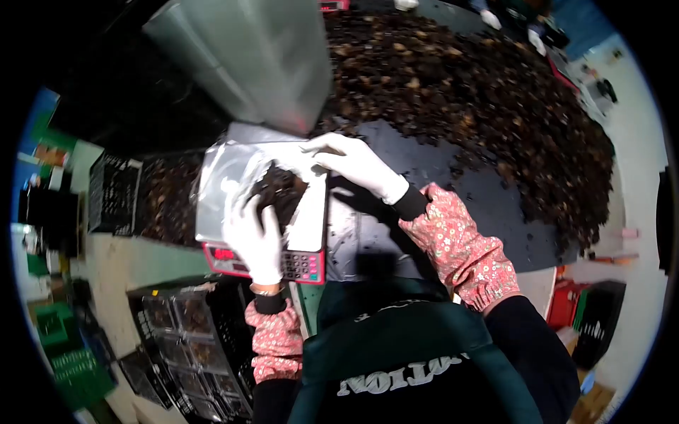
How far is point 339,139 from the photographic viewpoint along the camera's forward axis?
294 mm

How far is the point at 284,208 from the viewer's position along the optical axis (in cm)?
36.8

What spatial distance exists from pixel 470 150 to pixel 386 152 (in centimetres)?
25.4

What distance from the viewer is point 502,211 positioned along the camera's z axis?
1.657ft

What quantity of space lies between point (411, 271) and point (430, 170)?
26.1 centimetres

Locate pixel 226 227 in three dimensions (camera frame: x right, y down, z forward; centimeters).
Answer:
(-20.6, 1.1, 34.4)

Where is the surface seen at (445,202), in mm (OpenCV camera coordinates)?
(143, -26, 277)

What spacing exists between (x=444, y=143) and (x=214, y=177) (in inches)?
22.84

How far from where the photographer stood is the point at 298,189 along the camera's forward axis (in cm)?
38.2

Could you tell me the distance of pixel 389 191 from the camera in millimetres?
301

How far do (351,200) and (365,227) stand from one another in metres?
0.074

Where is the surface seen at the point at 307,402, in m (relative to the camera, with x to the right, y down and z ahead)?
(-0.041, 0.206, 0.180)

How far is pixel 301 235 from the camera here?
41.3 centimetres

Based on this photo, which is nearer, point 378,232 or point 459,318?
point 459,318

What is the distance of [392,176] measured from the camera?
0.297 metres

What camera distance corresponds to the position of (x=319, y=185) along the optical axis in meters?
0.412

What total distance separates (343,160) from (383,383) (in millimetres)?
285

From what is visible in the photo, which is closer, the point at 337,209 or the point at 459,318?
the point at 459,318

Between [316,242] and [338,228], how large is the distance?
108mm

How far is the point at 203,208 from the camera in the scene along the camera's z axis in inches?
16.11
